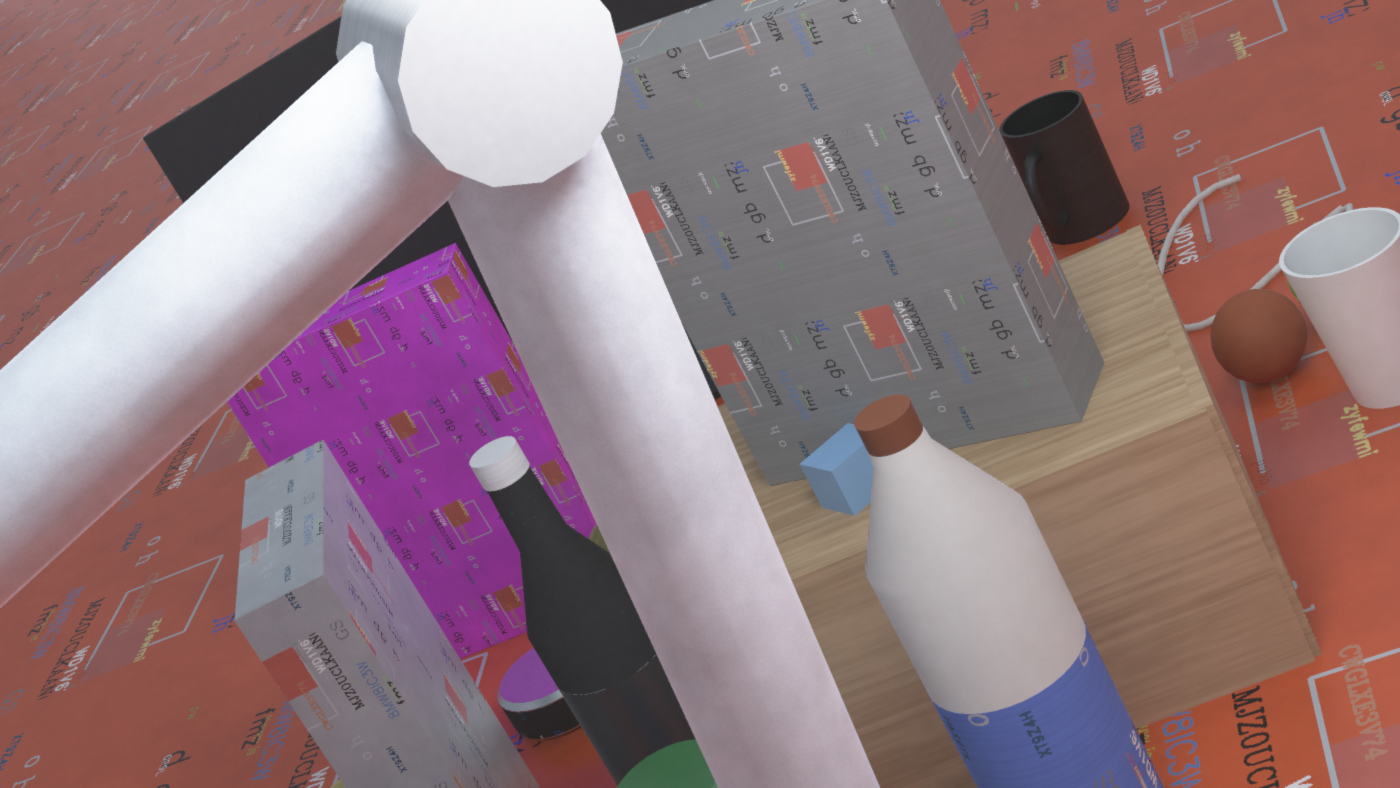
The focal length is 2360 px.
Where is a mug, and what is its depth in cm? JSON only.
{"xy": [1065, 167], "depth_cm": 193.2}
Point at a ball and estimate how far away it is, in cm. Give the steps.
Pixel: (1258, 336)
Edge pixels: (1210, 336), (1307, 336)
Size in pixels = 1307 - 1210 = 97 px
Physical size ~ 6.4 cm
Distance = focal length * physical size / size in pixels = 2360 * 6.4 / 97 = 155.7 cm
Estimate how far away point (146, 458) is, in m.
0.87
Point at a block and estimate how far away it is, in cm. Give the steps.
Pixel: (841, 472)
Edge pixels: (825, 442), (859, 510)
Size in pixels = sqrt((859 - 825)**2 + (510 - 442)**2) = 76 px
Physical size ~ 4.5 cm
Distance = focal length * physical size / size in pixels = 2360 * 4.5 / 76 = 139.7 cm
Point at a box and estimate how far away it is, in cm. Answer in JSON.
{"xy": [844, 224], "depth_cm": 131.4}
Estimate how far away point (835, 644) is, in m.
1.35
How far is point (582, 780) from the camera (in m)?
1.61
